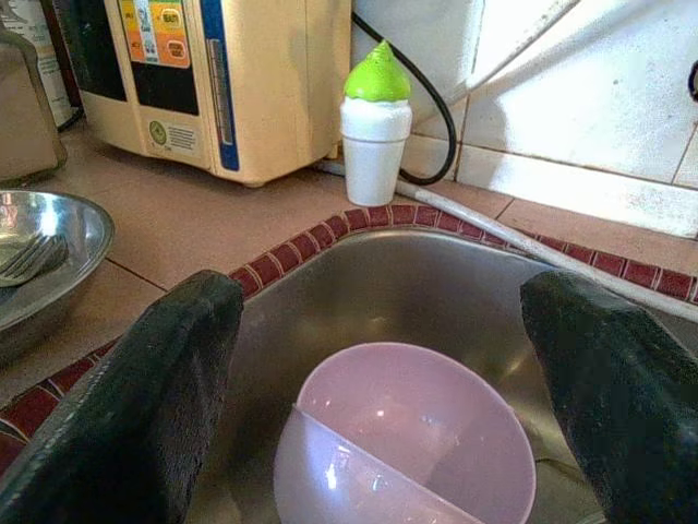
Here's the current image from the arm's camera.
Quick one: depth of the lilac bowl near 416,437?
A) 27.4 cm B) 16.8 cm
A) 27.4 cm
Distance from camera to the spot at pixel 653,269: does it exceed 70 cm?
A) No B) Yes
A) No
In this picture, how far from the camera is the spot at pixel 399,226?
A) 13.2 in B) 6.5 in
A) 13.2 in
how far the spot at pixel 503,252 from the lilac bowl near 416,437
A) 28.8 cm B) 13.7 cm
B) 13.7 cm
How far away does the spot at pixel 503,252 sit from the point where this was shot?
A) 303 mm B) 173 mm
A) 303 mm
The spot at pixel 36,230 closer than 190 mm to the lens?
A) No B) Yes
A) No
